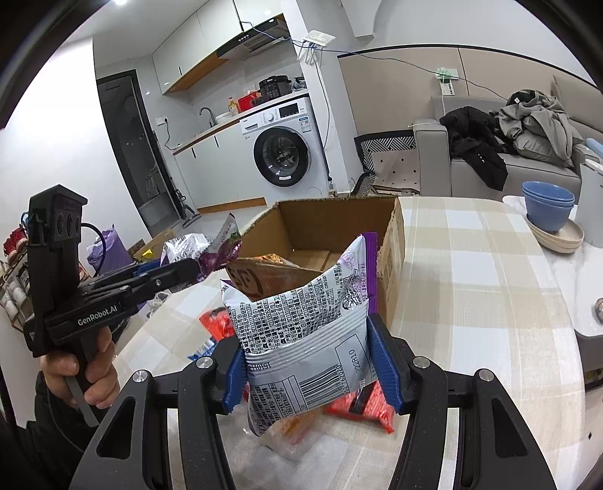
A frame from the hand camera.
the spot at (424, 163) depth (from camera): 119.0 cm
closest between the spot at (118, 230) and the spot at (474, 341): the spot at (474, 341)
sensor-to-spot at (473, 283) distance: 27.4 cm
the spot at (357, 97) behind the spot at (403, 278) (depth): 135.6 cm
